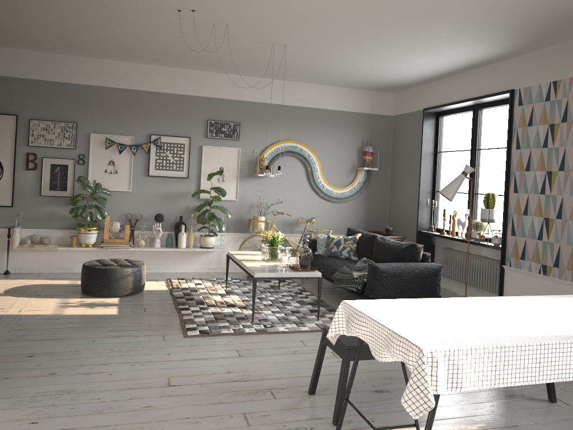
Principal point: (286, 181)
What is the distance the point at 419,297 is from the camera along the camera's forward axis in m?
5.44

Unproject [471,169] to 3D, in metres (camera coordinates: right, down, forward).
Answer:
(1.90, -0.12, 5.08)

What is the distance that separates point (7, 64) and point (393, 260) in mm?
5626

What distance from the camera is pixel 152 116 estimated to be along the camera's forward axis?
7.18 meters

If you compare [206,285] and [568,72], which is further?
[206,285]

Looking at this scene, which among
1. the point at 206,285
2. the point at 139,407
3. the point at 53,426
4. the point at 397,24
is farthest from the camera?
the point at 206,285

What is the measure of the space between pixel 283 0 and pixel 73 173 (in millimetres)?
4142

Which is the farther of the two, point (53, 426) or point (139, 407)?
point (139, 407)

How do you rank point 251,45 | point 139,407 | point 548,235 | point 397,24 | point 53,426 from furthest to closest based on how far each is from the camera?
point 251,45, point 548,235, point 397,24, point 139,407, point 53,426

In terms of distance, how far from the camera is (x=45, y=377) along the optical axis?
3402 mm

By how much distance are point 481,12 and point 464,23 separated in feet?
1.04

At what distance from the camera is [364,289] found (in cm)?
552

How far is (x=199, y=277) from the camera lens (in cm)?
702

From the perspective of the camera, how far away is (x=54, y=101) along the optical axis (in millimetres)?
6786

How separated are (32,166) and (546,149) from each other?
6376 mm

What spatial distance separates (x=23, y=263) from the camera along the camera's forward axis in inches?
264

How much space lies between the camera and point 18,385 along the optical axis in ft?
10.7

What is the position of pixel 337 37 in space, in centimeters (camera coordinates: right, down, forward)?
(55, -154, 532)

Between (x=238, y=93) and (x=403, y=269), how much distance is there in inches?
147

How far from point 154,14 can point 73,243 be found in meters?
3.41

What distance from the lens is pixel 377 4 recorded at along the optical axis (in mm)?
4277

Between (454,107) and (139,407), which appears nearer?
(139,407)

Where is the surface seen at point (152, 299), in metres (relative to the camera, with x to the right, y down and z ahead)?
(-1.53, 1.35, 5.66)
